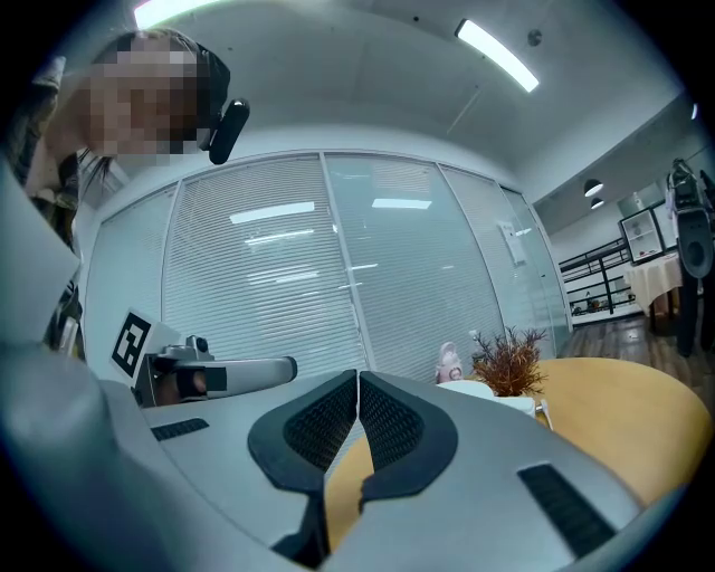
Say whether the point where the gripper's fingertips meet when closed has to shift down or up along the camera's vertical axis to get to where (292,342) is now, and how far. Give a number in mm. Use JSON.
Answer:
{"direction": "down", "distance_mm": 195}

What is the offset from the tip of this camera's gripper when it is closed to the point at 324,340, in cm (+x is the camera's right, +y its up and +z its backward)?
(-15.4, -19.0, -64.8)

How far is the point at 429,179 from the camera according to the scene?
1.224m

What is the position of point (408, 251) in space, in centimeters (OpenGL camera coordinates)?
(29.4, 21.5, -98.0)

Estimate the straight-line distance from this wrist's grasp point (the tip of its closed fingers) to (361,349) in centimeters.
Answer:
72.1

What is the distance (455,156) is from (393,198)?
1245 millimetres

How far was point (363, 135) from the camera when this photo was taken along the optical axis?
1.180 metres

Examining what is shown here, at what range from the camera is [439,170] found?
4.242 ft

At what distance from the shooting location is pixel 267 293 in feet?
2.429

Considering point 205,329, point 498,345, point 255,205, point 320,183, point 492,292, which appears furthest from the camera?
point 492,292

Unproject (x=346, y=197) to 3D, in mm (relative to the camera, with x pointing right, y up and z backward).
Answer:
(-78, 563, -975)

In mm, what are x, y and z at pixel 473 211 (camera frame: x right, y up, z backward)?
(1010, 676, -1262)

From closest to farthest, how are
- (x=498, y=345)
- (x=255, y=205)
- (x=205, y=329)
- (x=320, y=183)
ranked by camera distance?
(x=498, y=345)
(x=205, y=329)
(x=255, y=205)
(x=320, y=183)

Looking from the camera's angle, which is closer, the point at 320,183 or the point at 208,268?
the point at 208,268

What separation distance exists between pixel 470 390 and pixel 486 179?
239.1 cm

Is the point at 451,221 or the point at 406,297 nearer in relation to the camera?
the point at 406,297

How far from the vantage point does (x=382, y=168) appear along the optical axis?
1125mm

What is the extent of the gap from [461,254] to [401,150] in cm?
105.4

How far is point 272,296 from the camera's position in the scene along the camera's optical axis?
743mm

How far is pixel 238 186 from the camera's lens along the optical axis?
82.4 cm

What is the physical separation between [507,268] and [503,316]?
0.468 meters

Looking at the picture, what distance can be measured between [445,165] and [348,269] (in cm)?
149.5

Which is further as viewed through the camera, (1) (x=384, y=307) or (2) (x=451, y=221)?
(2) (x=451, y=221)

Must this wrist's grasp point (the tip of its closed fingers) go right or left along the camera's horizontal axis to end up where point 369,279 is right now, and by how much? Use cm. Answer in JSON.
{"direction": "right", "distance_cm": 5.8}

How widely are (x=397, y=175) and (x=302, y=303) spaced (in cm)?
114.3

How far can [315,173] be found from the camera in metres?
0.966

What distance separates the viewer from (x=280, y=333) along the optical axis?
0.714m
